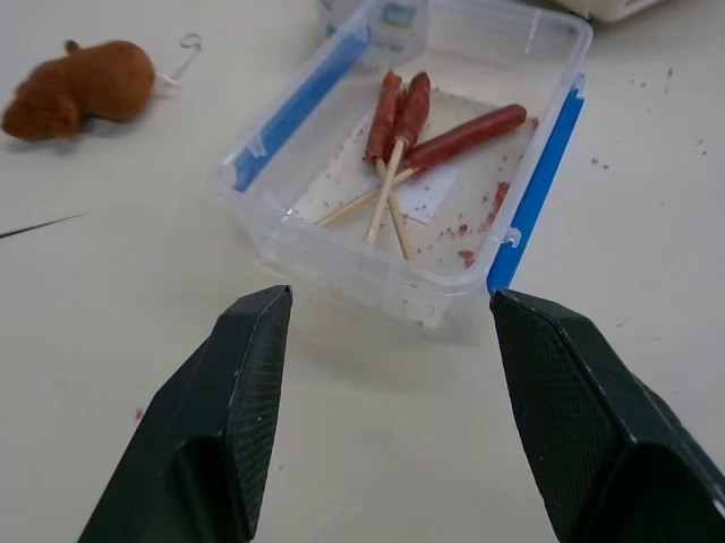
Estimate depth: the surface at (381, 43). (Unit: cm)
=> I'd say 31.6 cm.
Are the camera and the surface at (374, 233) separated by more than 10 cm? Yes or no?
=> yes
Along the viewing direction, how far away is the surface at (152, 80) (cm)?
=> 32.8 cm or so.
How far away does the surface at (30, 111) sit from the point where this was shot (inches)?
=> Maybe 12.5 in.
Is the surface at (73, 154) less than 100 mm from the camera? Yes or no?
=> no
